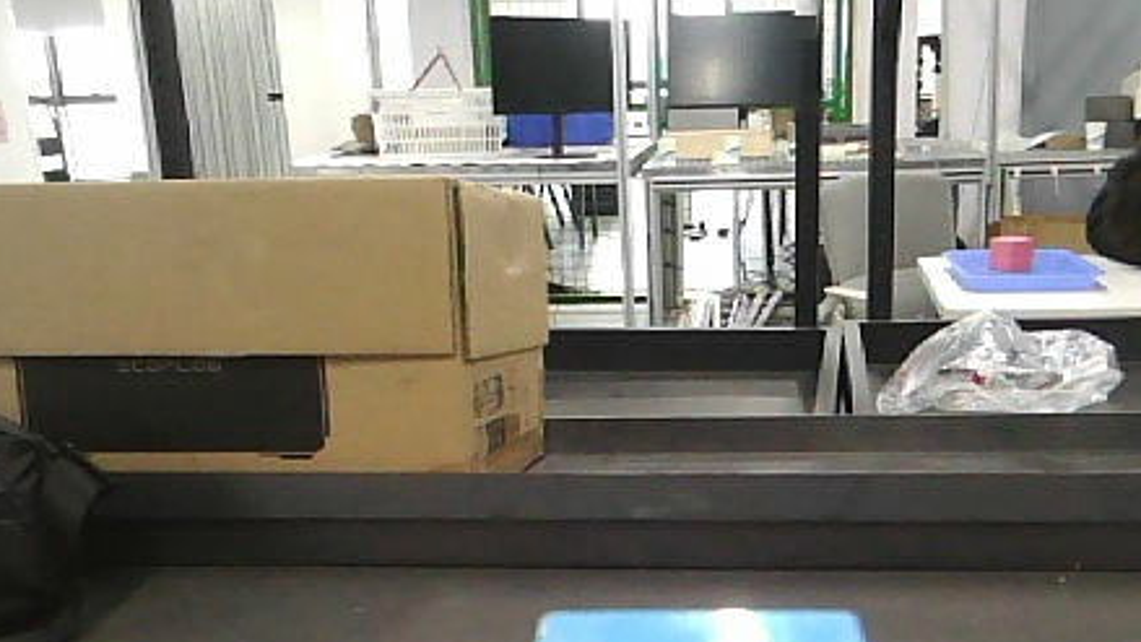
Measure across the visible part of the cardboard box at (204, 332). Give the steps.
Actual size ≈ 21.4 cm
Edge pixels: (204, 183), (204, 469)
Size in the image = 469 − 183 = 286 px
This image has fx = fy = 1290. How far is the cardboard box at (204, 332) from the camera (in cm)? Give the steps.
Distance = focal length × actual size / size in the image = 1290 × 21.4 / 286 = 96.5 cm
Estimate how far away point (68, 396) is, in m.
0.978
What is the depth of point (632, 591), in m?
0.914
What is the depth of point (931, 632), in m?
0.835
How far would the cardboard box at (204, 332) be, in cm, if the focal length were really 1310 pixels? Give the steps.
Distance = focal length × actual size / size in the image = 1310 × 21.4 / 286 = 98.0 cm
